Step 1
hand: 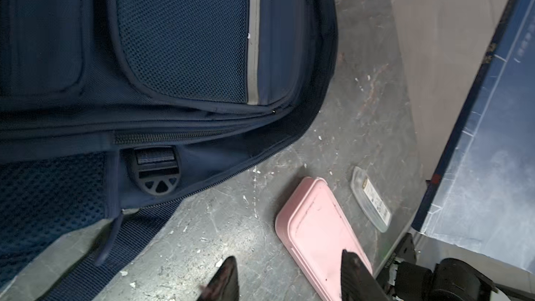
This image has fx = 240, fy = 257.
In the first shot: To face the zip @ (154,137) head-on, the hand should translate 4 inches to the left and 0 inches up.
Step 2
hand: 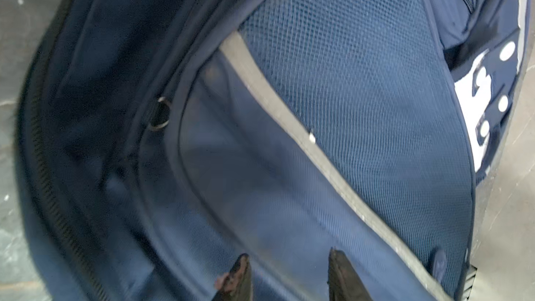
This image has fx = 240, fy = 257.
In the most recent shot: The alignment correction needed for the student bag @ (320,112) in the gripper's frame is 1 inch to the right and 2 inches up.
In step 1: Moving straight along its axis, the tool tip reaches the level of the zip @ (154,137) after 4 inches.
